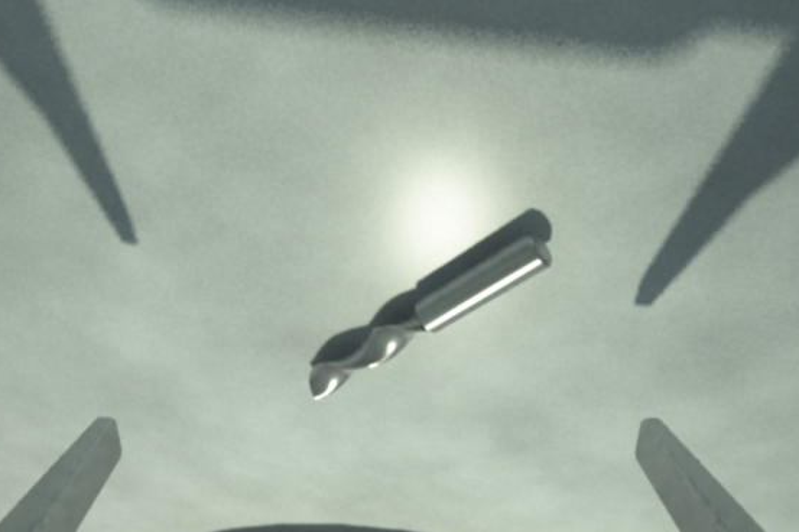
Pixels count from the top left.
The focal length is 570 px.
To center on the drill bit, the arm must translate right.
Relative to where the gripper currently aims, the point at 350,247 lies 0.6 cm to the left and 3.3 cm up.
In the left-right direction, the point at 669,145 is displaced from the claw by 5.5 cm to the right.
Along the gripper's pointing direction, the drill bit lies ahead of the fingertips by 1.7 cm.
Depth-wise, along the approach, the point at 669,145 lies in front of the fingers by 1.0 cm.
